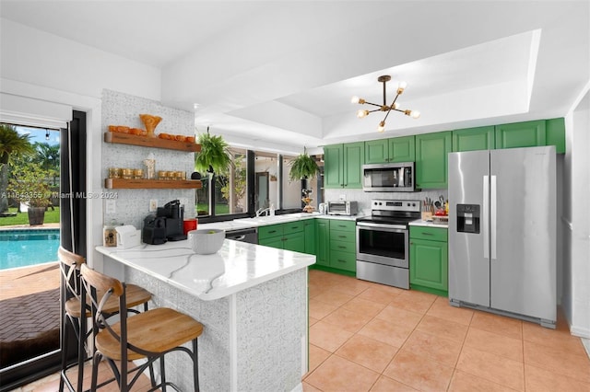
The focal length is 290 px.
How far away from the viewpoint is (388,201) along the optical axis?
4562mm

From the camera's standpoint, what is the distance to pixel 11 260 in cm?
207

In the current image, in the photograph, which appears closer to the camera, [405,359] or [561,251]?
[405,359]

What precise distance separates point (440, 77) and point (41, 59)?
3369 mm

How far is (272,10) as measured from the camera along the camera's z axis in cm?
179

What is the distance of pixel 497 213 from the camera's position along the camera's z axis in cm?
311

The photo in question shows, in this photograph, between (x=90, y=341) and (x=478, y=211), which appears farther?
(x=478, y=211)

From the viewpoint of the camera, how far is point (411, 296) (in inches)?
144

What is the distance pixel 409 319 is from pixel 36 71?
12.3ft

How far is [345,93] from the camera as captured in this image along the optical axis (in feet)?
11.4

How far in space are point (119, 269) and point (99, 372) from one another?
0.75m

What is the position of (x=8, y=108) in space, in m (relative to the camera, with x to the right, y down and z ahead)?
(-1.84, -0.56, 1.89)

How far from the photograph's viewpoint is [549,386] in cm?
201

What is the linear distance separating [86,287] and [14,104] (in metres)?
1.36

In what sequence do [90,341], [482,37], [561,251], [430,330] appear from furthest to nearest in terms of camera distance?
[561,251] → [430,330] → [90,341] → [482,37]

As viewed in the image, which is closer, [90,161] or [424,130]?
[90,161]

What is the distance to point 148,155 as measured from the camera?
2.57 m

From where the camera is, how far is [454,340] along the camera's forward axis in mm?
2617

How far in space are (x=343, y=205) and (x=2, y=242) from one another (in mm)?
3949

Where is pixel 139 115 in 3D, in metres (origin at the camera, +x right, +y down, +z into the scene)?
(-1.33, -0.69, 2.53)

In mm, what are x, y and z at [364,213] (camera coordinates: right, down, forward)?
(1168, 302, 4945)

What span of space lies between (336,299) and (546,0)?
3.16 meters

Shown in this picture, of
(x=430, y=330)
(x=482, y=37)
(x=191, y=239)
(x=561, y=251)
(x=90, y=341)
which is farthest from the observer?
(x=561, y=251)
